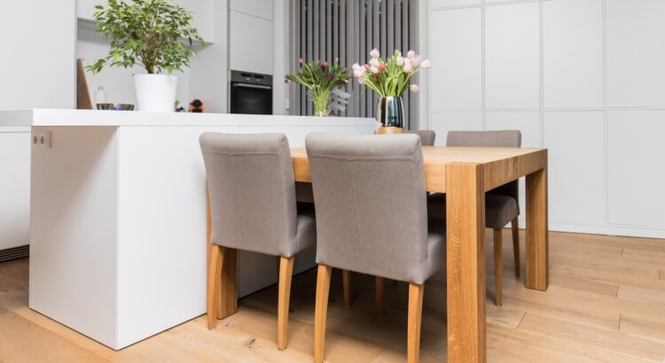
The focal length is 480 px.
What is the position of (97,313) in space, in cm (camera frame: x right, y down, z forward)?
(-91, 51, 187)

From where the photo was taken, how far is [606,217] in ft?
12.5

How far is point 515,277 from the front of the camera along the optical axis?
2.73m

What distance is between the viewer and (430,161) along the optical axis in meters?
1.60

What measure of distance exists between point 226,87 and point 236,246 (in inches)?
121

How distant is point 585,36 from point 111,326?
3821 mm

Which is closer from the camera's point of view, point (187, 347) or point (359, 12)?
point (187, 347)

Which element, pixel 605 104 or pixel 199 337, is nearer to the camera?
pixel 199 337

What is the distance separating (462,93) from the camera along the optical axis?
13.9 feet

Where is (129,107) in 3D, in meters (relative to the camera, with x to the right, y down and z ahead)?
(-0.85, -0.31, 2.02)

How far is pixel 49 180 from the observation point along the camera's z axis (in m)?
2.09

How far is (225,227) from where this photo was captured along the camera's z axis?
195 cm

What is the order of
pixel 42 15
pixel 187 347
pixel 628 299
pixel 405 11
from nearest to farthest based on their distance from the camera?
pixel 187 347
pixel 628 299
pixel 42 15
pixel 405 11

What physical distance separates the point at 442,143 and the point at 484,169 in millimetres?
2840

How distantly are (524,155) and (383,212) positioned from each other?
0.89m

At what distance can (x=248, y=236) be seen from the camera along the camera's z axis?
189cm

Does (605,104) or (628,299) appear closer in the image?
(628,299)

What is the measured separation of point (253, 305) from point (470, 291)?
1.18m

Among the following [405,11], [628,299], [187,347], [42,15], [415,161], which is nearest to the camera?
[415,161]

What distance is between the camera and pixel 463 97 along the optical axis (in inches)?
167

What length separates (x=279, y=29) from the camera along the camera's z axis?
5273 millimetres

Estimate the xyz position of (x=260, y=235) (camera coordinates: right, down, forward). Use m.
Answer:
(-0.28, 0.21, 1.86)

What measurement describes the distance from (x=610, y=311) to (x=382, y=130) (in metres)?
1.35
